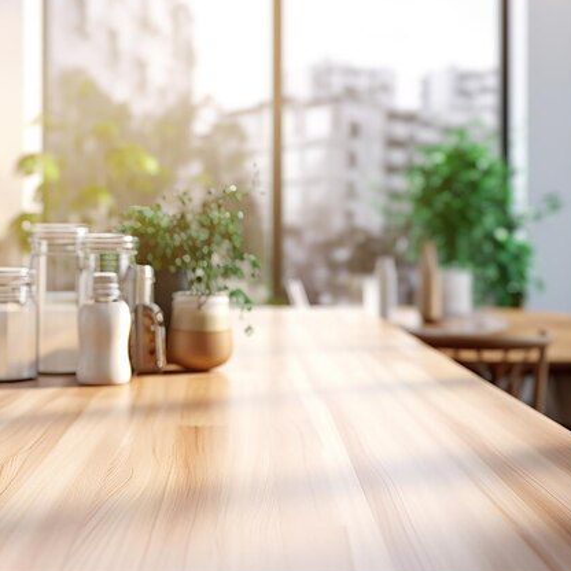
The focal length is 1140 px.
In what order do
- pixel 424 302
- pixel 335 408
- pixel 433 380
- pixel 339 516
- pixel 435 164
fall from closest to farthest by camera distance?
pixel 339 516
pixel 335 408
pixel 433 380
pixel 424 302
pixel 435 164

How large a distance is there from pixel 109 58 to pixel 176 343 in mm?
4429

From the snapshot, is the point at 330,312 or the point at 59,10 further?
the point at 59,10

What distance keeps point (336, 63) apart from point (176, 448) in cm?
506

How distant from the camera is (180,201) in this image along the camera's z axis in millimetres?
1858

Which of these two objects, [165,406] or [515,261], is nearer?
[165,406]

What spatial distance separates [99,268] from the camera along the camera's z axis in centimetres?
168

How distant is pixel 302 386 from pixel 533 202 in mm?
4529

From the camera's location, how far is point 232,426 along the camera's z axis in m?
1.30

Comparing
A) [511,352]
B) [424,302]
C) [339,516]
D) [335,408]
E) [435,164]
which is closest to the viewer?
[339,516]

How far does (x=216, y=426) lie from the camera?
4.25 ft

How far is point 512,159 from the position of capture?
19.9ft

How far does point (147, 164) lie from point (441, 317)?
6.98 feet

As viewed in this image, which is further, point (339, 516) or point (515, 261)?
point (515, 261)

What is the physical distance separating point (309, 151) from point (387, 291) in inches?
97.8

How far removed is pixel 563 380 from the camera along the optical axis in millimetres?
3634

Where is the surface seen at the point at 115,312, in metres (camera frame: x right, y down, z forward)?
(-0.24, 0.04, 1.60)

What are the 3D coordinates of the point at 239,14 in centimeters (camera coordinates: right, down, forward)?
(-24, -143, 600)

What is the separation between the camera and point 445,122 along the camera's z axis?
239 inches

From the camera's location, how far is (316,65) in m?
6.02

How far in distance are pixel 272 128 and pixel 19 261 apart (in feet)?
4.89

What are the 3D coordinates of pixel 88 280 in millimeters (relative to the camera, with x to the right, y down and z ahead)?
(-289, -7, 1659)

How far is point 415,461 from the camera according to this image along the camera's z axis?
109 cm
